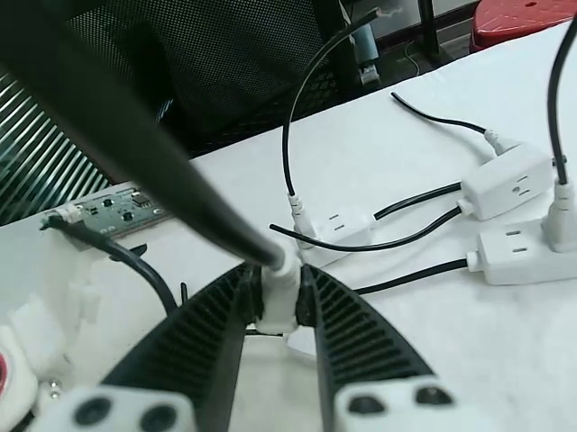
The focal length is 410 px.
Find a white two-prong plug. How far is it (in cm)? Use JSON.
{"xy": [277, 305], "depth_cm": 12.6}
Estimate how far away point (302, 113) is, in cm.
76.8
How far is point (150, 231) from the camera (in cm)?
39.6
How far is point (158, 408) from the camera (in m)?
0.073
